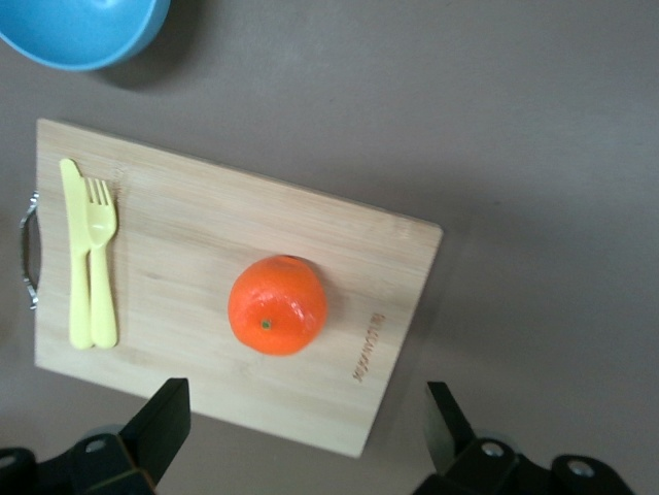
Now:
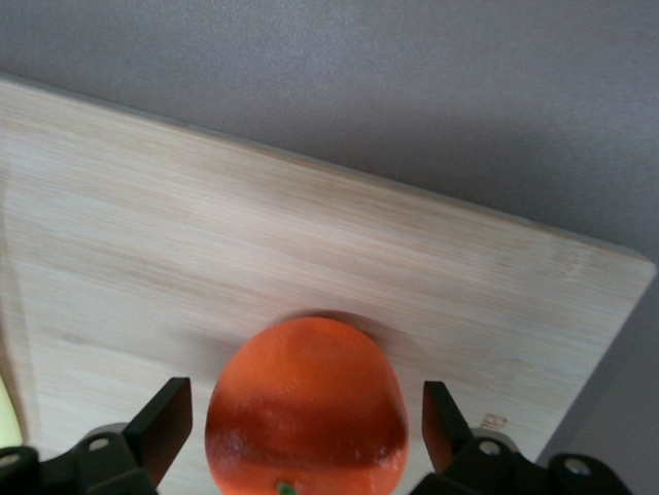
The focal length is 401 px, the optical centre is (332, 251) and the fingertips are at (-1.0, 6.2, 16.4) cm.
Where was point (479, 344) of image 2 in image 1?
[365, 273]
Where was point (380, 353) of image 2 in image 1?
[312, 272]
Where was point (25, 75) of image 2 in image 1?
[147, 141]
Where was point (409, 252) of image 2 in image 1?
[326, 224]
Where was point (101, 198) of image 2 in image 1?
[176, 199]
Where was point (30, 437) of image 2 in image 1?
[121, 339]
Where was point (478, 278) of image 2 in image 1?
[360, 237]
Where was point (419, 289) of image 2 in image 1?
[333, 243]
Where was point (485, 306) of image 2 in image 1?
[365, 252]
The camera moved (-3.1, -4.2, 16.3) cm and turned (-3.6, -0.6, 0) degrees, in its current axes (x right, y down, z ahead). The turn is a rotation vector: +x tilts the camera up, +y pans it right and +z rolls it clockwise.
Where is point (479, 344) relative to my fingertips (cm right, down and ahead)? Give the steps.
Match in image 1: (365, 273)
Lens distortion: small
Without the rotation = (365, 273) rotated by (3.6, 0.6, 0) degrees = (369, 248)
Parallax in x = 369 − 479 = -110 px
Pixels from centre = 369 − 332 = 37 px
Depth = (focal length × move right − pixels from centre × move ahead) / parallax = (401 × (-3.1) − 37 × 16.3) / (-110) = (-1243.1 − 603.1) / (-110) = -1846.2 / (-110) = 16.8 cm
Right of the camera = (x − centre x) × depth / focal length = (479 − 332) × 16.8 / 401 = 6.2 cm
Down from the camera = (y − centre y) × depth / focal length = (344 − 251) × 16.8 / 401 = 3.9 cm
From the fingertips = (right, down, depth) − fingertips = (6.2, 3.9, 16.8) − (-1.0, 6.2, 16.4) = (7.2, -2.3, 0.4) cm
Between the fingers? no
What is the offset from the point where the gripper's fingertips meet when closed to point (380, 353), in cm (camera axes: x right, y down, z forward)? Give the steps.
Match in image 1: (312, 272)
Lens distortion: small
Without the rotation = (312, 272) rotated by (3.6, 0.6, 0) degrees = (316, 247)
Parallax in y = 247 − 353 = -106 px
Pixels from centre = 247 − 251 = -4 px
Depth = (focal length × move down − pixels from centre × move ahead) / parallax = (401 × (-4.2) − (-4) × 16.3) / (-106) = (-1684.2 − (-65.2)) / (-106) = -1619 / (-106) = 15.3 cm
Right of the camera = (x − centre x) × depth / focal length = (380 − 332) × 15.3 / 401 = 1.8 cm
Down from the camera = (y − centre y) × depth / focal length = (353 − 251) × 15.3 / 401 = 3.9 cm
From the fingertips = (right, down, depth) − fingertips = (1.8, 3.9, 15.3) − (-1.0, 6.2, 16.4) = (2.8, -2.3, -1.1) cm
Between the fingers? no
